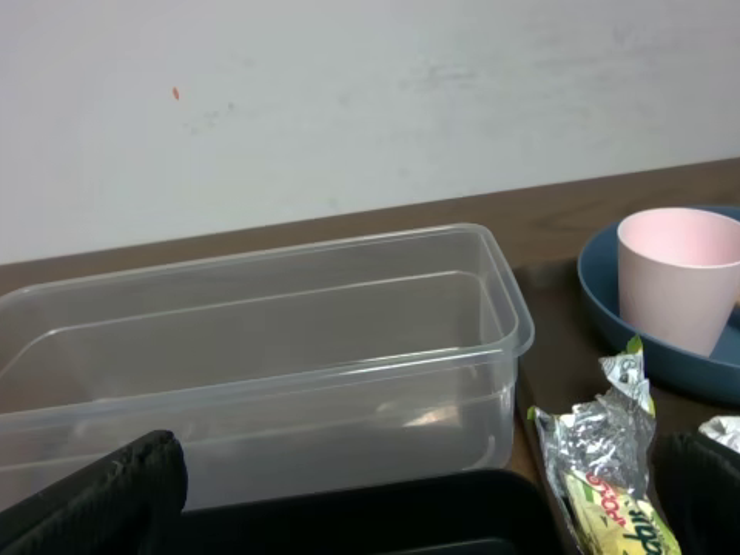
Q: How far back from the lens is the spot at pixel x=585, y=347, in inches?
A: ~13.4 in
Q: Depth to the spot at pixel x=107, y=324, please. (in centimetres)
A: ~35.3 cm
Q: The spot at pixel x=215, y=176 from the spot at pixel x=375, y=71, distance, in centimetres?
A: ~21.6 cm
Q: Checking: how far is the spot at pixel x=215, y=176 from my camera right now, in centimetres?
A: ~58.8 cm
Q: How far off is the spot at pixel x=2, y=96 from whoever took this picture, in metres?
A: ~0.546 m
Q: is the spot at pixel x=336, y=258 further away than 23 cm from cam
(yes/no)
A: Yes
